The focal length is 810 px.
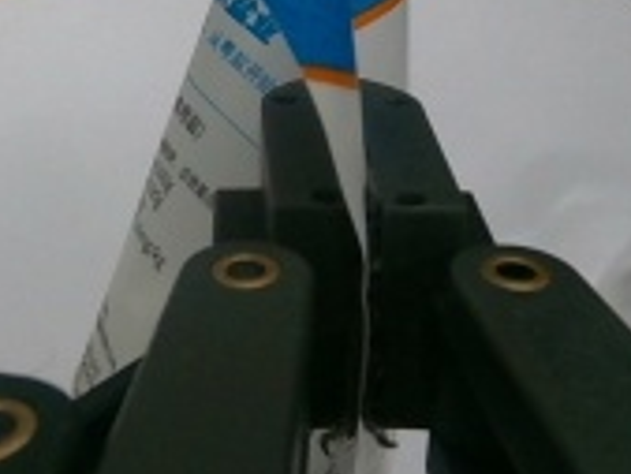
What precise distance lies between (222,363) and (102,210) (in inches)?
9.77

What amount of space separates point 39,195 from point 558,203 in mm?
223

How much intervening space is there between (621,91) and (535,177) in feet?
0.374

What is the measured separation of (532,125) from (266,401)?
1.217 ft

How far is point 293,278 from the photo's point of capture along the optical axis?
0.253ft

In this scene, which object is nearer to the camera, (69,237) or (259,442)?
(259,442)

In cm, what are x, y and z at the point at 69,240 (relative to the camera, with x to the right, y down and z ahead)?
(-8.8, 0.1, 28.8)

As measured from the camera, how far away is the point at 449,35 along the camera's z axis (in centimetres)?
45.0

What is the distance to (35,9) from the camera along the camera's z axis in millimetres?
379

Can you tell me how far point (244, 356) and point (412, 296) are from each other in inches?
1.05

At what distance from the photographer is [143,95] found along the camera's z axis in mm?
354

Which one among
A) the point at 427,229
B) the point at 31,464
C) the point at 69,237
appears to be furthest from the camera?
the point at 69,237

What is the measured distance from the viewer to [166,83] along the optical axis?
1.190ft

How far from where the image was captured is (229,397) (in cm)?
6.2

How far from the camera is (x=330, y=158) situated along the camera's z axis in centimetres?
9.7

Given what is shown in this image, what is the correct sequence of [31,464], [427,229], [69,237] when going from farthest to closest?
[69,237], [427,229], [31,464]

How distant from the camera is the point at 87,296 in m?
0.274

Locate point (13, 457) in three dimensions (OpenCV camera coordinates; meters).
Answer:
(-0.021, 0.015, 0.058)

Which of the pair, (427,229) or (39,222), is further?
(39,222)

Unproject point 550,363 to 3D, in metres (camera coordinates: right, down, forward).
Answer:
(0.018, 0.010, 0.066)

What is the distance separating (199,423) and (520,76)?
410mm

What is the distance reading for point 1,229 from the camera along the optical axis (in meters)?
0.284
